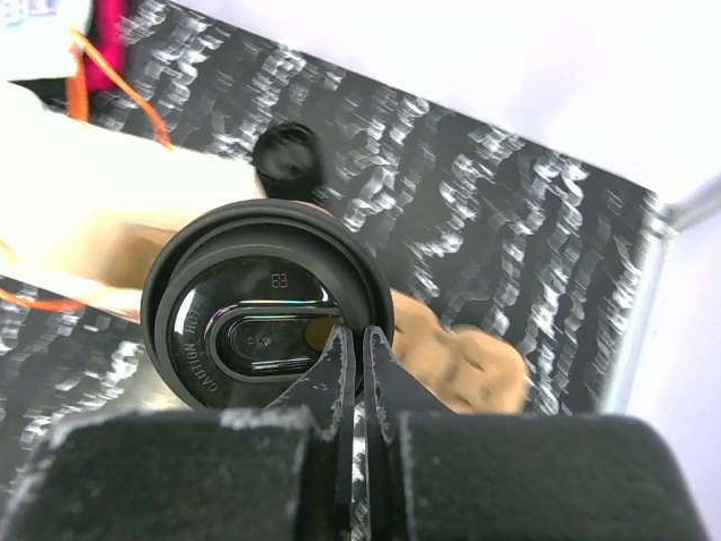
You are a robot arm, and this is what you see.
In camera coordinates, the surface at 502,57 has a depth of 55.6 cm.
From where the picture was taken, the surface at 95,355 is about 55.6 cm away.
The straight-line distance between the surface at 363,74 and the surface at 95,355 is 55.1 cm.
